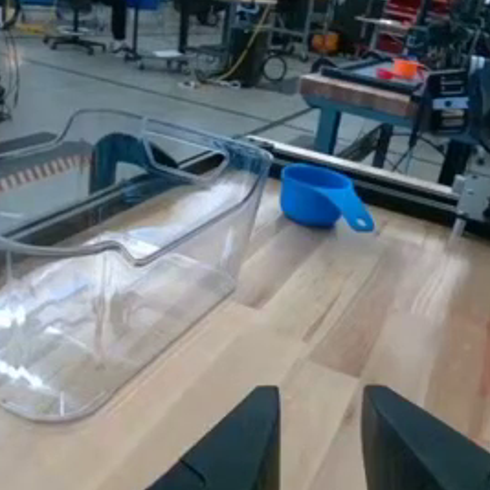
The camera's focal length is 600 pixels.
Prompt: State which way the blue cup must move sideways for it to be horizontally centred in the photo.
Response: left

Prompt: Looking at the gripper camera image, is the blue cup narrower than 3.5 cm? Reply YES or NO.
Response: NO

